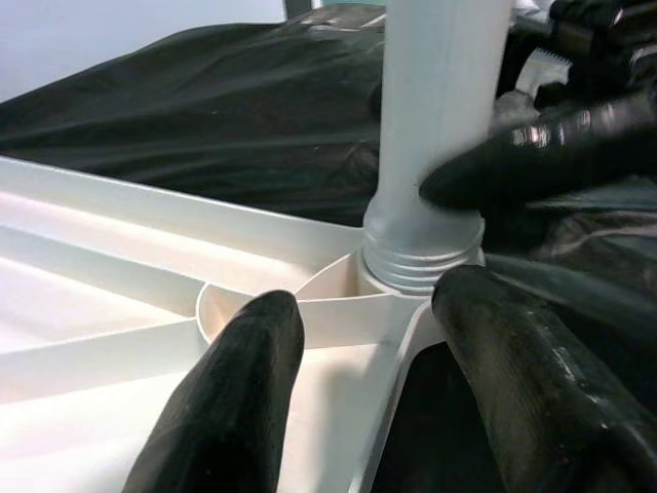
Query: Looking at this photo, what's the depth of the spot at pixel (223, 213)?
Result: 20.5 centimetres
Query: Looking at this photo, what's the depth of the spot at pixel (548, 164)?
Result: 11.3 centimetres
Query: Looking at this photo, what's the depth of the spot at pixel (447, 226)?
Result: 13.7 centimetres
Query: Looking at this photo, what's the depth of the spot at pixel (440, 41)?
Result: 10.3 centimetres
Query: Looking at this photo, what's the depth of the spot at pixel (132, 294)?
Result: 20.0 centimetres
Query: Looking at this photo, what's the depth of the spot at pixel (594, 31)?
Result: 14.0 centimetres
